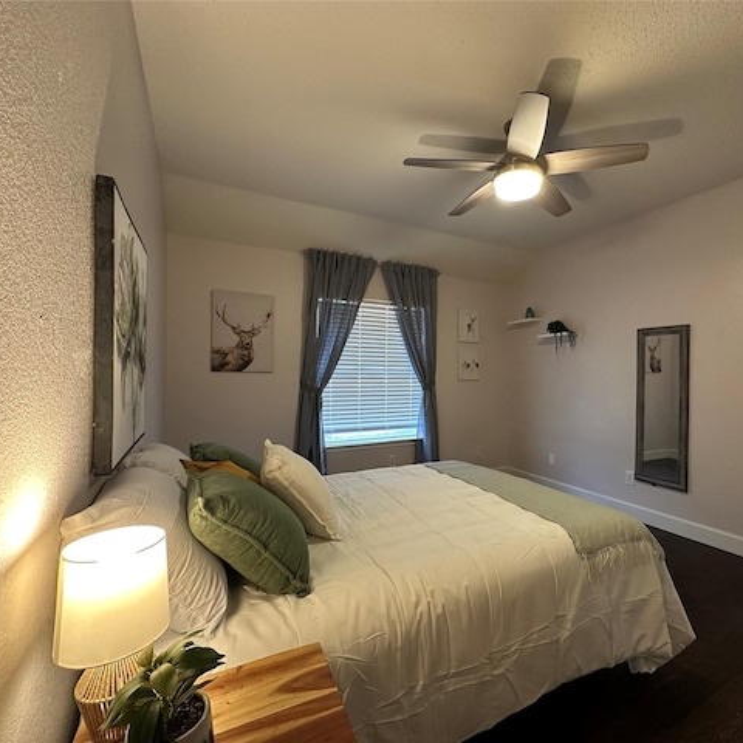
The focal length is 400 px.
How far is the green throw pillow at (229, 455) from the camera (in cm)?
195.1
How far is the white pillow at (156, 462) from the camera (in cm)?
162.7
